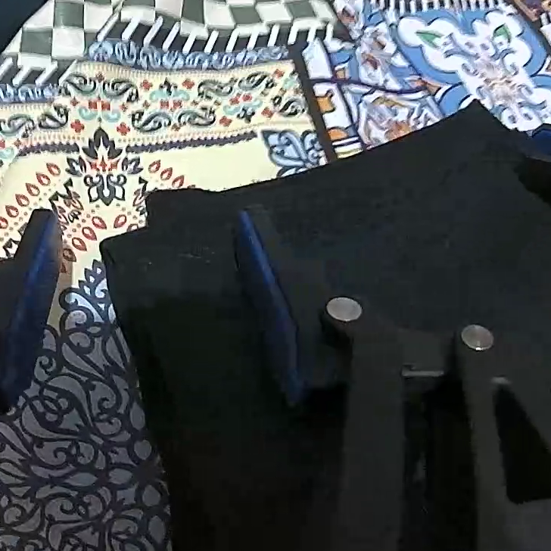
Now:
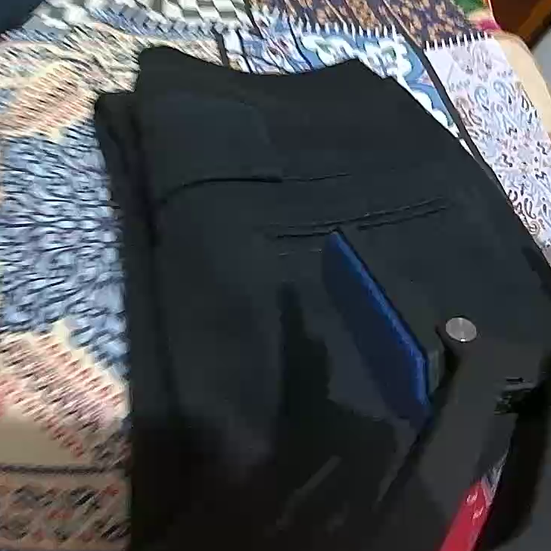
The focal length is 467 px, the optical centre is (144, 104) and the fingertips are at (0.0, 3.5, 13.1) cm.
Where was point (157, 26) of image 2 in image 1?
[200, 51]
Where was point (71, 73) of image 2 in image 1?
[61, 174]
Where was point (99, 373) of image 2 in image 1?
out of view
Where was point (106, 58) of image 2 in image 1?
[120, 128]
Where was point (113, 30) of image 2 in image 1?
[129, 73]
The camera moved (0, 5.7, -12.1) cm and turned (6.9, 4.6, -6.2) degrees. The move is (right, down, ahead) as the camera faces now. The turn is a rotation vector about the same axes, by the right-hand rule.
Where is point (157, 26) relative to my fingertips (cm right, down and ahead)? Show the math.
Match in image 1: (200, 51)
Lens distortion: small
Without the rotation = (200, 51) rotated by (-6.9, -4.6, 6.2) degrees = (164, 112)
Shift in y = 112 - 26 = 86 px
Pixels from centre = 112 - 104 = 8 px
Depth = (focal length × move down - pixels from centre × move ahead) / shift = (467 × 5.7 - 8 × (-12.1)) / 86 = (2661.9 - (-96.8)) / 86 = 2758.7 / 86 = 32.1 cm
Right of the camera = (x - centre x) × depth / focal length = (157 - 144) × 32.1 / 467 = 0.9 cm
Down from the camera = (y - centre y) × depth / focal length = (26 - 104) × 32.1 / 467 = -5.4 cm
From the fingertips = (right, down, depth) - fingertips = (0.9, -5.4, 32.1) - (0.0, 3.5, 13.1) = (0.9, -8.9, 19.0) cm
Between the fingers? no
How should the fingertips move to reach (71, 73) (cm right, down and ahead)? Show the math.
Match in image 1: (61, 174)
Lens distortion: small
Without the rotation = (61, 174) rotated by (-6.9, -4.6, 6.2) degrees = (9, 223)
Shift in y = 223 - 73 = 150 px
Pixels from centre = 223 - 104 = 119 px
Depth = (focal length × move down - pixels from centre × move ahead) / shift = (467 × 5.7 - 119 × (-12.1)) / 150 = (2661.9 - (-1439.9)) / 150 = 4101.8 / 150 = 27.3 cm
Right of the camera = (x - centre x) × depth / focal length = (71 - 144) × 27.3 / 467 = -4.3 cm
Down from the camera = (y - centre y) × depth / focal length = (73 - 104) × 27.3 / 467 = -1.8 cm
From the fingertips = (right, down, depth) - fingertips = (-4.3, -1.8, 27.3) - (0.0, 3.5, 13.1) = (-4.3, -5.3, 14.2) cm
Between the fingers? no
